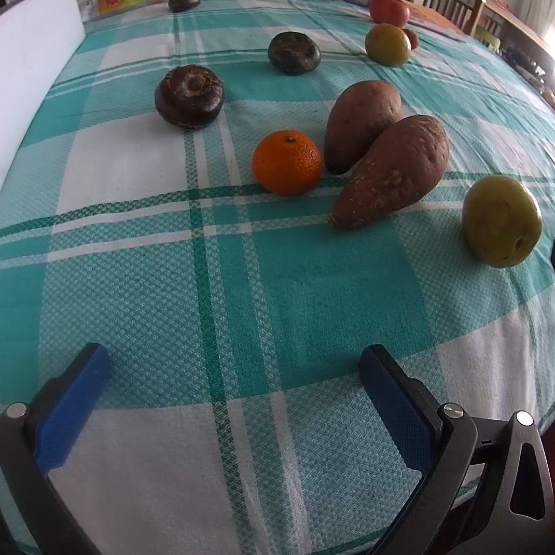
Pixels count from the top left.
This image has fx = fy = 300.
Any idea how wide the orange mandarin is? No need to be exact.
about 3 centimeters
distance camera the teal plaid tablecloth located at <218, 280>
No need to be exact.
about 12 centimeters
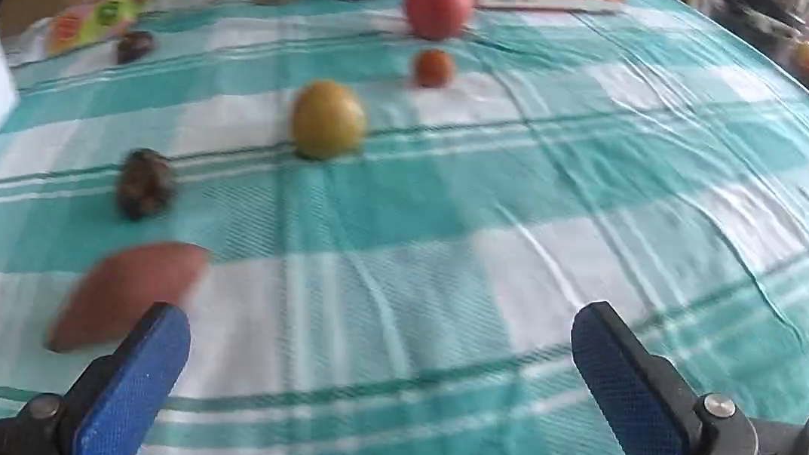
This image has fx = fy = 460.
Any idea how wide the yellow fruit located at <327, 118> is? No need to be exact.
about 5 centimeters
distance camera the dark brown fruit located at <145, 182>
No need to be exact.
about 24 centimeters
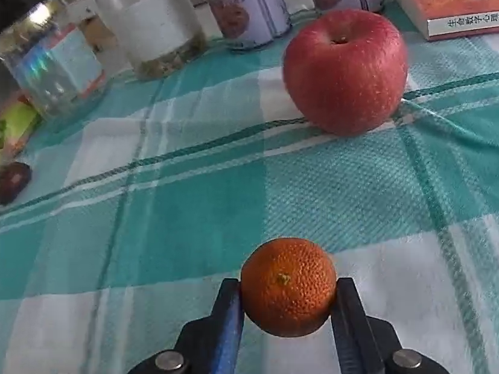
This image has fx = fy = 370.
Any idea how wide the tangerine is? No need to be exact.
about 3 centimeters
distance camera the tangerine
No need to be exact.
about 11 centimeters
